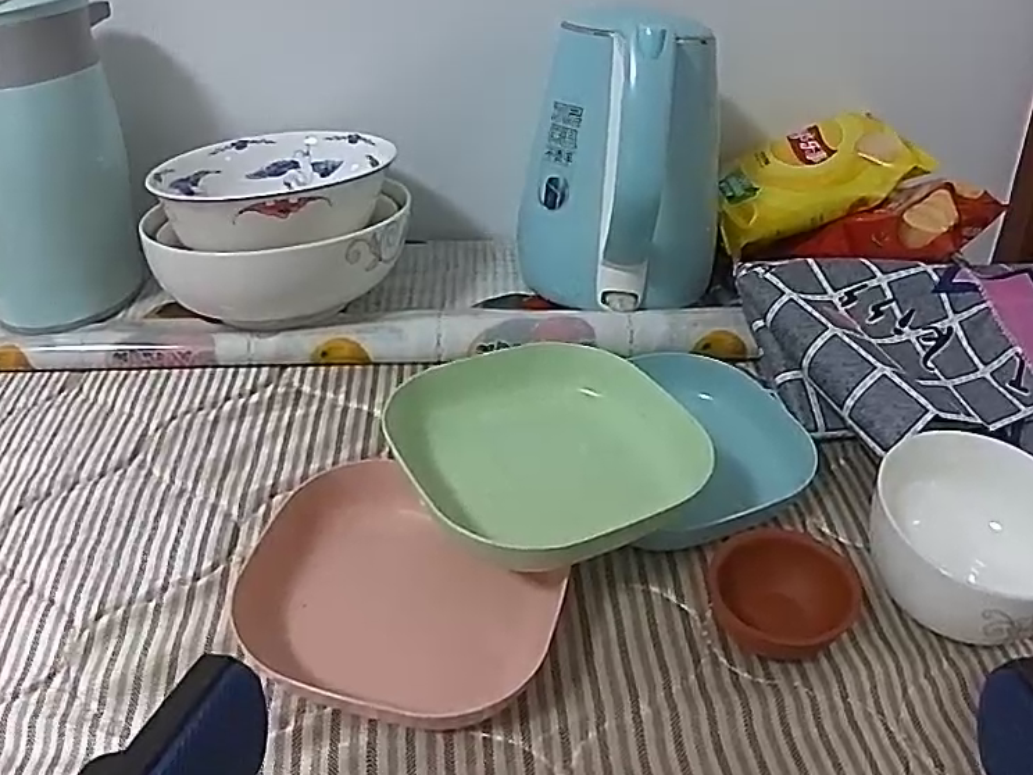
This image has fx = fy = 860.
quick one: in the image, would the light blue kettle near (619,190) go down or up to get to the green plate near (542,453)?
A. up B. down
B
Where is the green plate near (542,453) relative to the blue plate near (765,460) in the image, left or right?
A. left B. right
A
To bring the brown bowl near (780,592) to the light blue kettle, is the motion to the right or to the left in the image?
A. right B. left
B
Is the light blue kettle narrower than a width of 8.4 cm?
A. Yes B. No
B
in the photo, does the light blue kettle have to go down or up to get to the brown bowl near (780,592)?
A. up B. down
B
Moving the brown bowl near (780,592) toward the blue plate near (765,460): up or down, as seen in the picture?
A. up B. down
A
